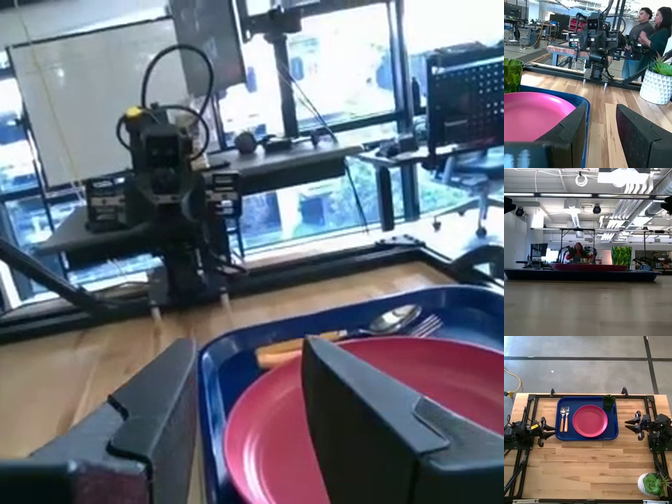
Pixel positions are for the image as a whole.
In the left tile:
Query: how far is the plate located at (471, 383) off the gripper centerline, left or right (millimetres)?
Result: 208 mm right or so.
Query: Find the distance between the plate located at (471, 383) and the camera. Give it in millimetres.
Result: That's 408 mm.
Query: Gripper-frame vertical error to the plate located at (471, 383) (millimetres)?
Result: Roughly 175 mm down.
